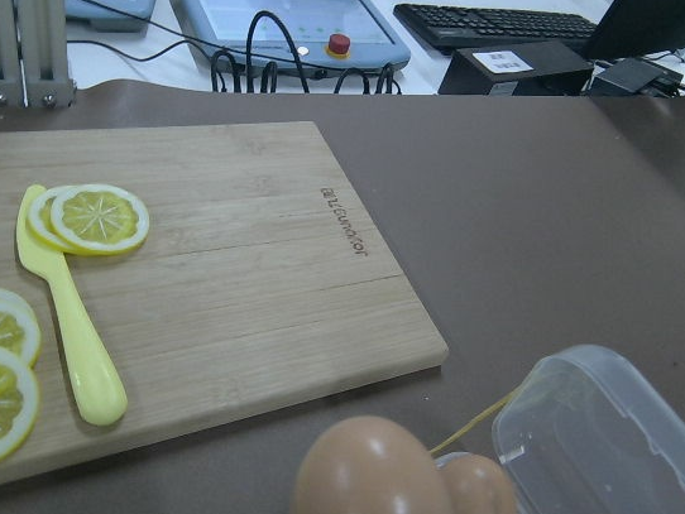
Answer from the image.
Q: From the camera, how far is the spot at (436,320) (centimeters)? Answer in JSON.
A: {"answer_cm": 40.7}
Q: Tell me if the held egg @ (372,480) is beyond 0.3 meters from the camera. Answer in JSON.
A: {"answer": false}
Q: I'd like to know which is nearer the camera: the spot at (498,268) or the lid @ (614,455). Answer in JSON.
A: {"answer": "lid @ (614,455)"}
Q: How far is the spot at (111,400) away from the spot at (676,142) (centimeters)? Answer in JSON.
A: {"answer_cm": 68.9}
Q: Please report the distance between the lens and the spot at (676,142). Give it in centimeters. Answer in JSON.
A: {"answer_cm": 70.0}
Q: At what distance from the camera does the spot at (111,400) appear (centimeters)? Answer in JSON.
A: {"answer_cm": 28.2}
